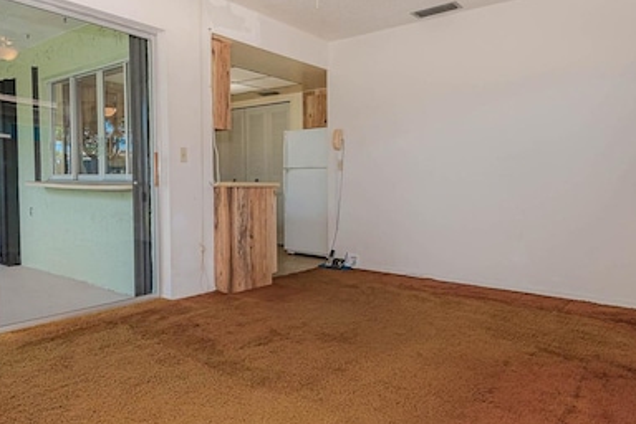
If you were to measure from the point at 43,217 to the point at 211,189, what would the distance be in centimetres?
148

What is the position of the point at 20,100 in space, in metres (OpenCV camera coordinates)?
(-2.27, -0.86, 3.03)

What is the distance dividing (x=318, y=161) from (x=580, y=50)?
9.42 feet

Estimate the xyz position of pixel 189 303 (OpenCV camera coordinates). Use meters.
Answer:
(-1.10, 0.77, 3.65)

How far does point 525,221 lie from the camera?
4659 millimetres

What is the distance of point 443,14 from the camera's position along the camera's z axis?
4.88m

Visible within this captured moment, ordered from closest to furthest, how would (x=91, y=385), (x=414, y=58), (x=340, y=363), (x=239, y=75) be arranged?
1. (x=91, y=385)
2. (x=340, y=363)
3. (x=414, y=58)
4. (x=239, y=75)

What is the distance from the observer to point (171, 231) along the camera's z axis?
3716 mm

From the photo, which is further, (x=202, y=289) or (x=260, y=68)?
(x=260, y=68)

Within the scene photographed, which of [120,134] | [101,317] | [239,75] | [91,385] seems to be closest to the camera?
[91,385]

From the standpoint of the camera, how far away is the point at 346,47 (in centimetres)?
554

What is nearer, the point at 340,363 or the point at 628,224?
the point at 340,363

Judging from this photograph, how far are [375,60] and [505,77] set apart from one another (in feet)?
4.57

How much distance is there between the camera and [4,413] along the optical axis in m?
1.77

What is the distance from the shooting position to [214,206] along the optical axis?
411cm

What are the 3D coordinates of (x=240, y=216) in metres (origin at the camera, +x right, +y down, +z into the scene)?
(-0.75, 0.04, 4.17)

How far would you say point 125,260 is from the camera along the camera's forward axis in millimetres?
3726

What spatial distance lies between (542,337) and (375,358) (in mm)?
1295

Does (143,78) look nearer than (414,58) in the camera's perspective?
Yes

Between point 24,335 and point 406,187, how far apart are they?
401 cm

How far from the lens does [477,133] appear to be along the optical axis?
15.8 ft

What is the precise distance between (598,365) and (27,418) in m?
3.00

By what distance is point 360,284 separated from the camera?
4699mm
